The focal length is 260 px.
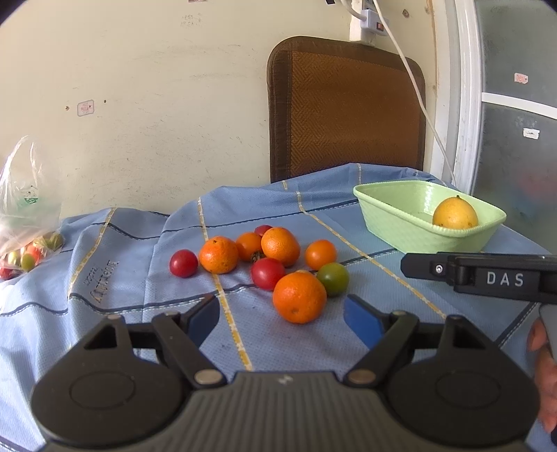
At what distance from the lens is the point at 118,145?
34.1cm

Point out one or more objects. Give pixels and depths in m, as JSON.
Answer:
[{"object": "green tomato", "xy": [333, 279], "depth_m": 0.200}, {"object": "red tomato", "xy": [268, 273], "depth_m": 0.210}]

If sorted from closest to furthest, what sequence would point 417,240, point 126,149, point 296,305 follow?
1. point 296,305
2. point 417,240
3. point 126,149

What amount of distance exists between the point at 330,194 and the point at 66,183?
46.3 cm

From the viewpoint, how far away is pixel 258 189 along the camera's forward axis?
0.397 m

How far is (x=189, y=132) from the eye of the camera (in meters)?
0.377

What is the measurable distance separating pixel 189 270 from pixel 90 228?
0.185 meters

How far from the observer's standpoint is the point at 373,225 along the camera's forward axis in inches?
12.09

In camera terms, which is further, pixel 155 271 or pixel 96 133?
pixel 96 133

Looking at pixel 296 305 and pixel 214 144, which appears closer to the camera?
pixel 296 305

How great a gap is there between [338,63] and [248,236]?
34.7cm

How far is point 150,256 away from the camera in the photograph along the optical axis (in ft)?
0.896

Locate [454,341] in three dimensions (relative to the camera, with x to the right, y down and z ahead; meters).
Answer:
(0.058, 0.035, 0.070)

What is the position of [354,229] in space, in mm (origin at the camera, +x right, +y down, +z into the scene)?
(91, -12, 329)

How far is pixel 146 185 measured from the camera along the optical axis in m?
0.388

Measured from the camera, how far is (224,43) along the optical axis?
32.4cm

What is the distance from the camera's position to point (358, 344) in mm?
163

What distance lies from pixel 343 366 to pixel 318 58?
0.437 m
